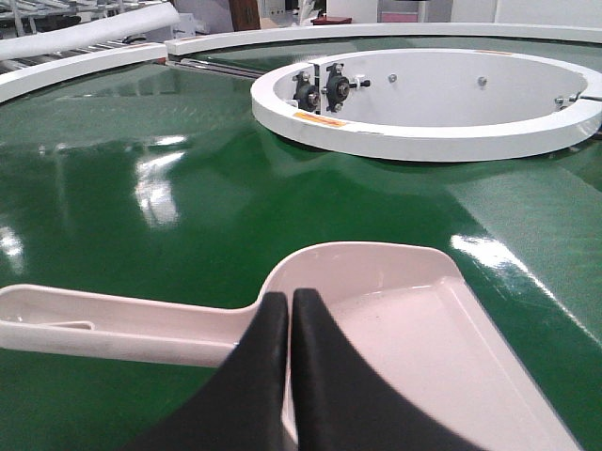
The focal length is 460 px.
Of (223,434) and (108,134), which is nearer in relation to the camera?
(223,434)

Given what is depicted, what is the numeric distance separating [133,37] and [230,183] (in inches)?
55.23

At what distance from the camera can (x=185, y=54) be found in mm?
1347

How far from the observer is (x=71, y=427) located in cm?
26.4

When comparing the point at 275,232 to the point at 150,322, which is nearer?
the point at 150,322

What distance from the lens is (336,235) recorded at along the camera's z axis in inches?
17.21

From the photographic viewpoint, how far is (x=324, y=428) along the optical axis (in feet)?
0.206

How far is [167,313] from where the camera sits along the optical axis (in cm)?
23.0

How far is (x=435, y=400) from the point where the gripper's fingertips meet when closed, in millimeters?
190

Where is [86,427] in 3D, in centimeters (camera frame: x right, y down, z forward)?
(-11.4, 12.5, 26.4)

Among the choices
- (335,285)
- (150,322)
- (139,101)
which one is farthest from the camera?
(139,101)

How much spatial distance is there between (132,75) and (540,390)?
1085 millimetres

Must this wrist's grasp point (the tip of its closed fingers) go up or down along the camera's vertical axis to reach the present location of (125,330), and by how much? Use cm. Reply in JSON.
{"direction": "down", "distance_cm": 3.1}

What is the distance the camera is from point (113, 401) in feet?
0.914

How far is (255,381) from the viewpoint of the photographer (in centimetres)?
7.5

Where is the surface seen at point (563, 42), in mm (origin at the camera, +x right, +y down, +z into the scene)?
(802, -477, 1349)

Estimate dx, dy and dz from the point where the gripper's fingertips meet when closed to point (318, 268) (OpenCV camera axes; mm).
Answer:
(20, 12, 195)

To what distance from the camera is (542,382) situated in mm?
281

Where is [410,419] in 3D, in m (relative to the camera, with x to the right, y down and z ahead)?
(0.017, 0.030, 0.064)

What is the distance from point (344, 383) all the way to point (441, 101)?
1.110m

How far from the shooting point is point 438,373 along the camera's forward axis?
285mm

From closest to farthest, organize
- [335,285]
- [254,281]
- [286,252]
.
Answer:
[335,285] < [254,281] < [286,252]

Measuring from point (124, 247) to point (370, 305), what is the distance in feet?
0.763

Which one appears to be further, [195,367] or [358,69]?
[358,69]

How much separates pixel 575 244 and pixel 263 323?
1.311 feet

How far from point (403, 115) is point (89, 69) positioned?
767 mm

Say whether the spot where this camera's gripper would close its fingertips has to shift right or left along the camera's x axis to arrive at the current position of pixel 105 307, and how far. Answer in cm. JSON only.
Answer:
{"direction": "left", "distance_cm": 8.9}
